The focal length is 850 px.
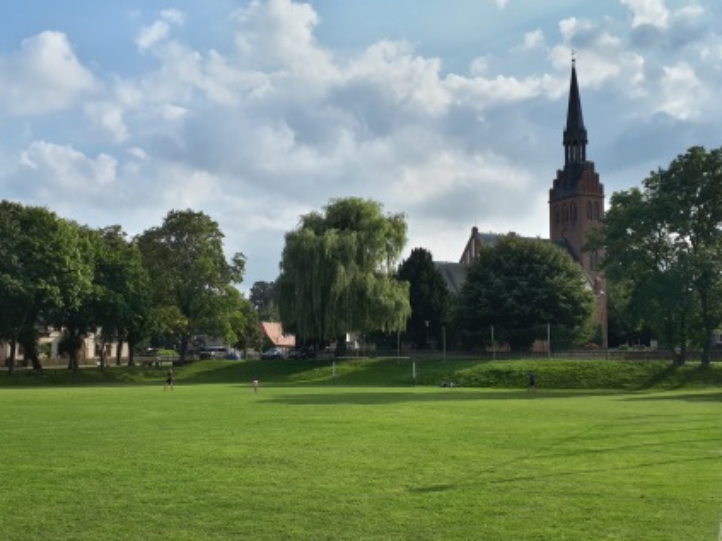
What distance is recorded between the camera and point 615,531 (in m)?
10.7

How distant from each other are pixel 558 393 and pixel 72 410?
3262 cm

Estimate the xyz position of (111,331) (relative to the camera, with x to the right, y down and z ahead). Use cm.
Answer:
(-2316, 572, 7745)

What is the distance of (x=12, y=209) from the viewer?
68002 millimetres

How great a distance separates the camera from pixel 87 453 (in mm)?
17947

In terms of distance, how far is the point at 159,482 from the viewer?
14101mm

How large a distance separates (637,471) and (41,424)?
685 inches

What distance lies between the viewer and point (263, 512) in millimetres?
11595

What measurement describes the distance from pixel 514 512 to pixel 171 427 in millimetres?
14781

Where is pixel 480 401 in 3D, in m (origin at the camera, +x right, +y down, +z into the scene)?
(5.78, 6.39, 41.67)

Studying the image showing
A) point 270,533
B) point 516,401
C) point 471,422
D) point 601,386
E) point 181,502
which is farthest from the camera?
point 601,386

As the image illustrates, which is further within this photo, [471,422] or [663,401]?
[663,401]

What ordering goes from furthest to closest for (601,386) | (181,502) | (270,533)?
(601,386)
(181,502)
(270,533)

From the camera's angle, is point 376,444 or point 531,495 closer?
point 531,495

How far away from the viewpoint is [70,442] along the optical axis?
1994 cm

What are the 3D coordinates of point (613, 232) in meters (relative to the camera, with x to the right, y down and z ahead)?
(18.85, -2.80, 64.94)

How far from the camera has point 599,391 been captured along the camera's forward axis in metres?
57.6

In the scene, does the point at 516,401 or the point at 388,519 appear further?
the point at 516,401

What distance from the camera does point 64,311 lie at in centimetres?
7135

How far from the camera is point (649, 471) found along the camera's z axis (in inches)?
642

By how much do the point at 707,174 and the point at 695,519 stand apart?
5700cm

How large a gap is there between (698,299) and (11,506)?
58.5 metres

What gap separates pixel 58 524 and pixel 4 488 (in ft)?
10.4
